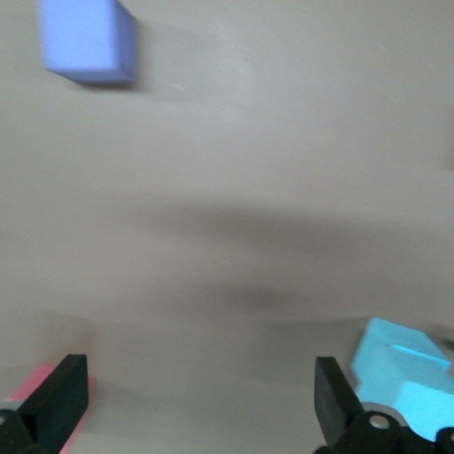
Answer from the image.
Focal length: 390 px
Give me the fingertip distance to the blue block at <86, 26>. No need to be exact.
=> 27 cm
